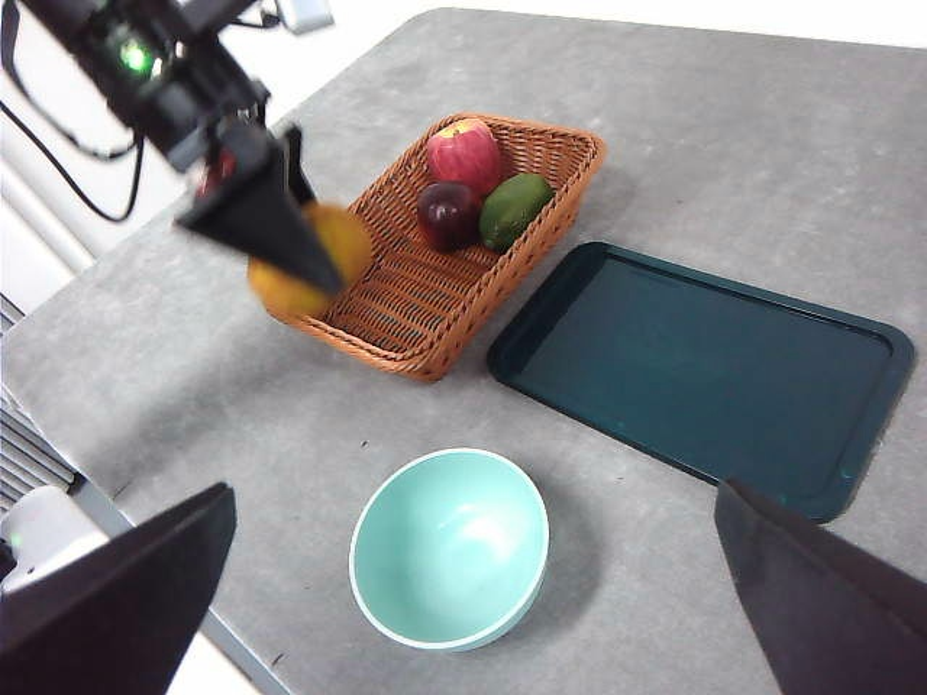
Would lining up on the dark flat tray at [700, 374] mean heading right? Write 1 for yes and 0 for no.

1

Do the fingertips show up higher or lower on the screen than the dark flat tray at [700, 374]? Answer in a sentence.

In the image, the fingertips appear lower than the dark flat tray at [700, 374].

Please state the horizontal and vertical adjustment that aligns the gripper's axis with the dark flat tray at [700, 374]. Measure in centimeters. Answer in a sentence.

You'd move 16.1 centimetres right and 11.6 centimetres down.

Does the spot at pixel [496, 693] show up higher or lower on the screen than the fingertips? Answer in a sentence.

In the photo, the spot at pixel [496, 693] appears lower than the fingertips.

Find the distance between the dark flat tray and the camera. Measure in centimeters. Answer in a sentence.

Its depth is about 46.8 centimetres.

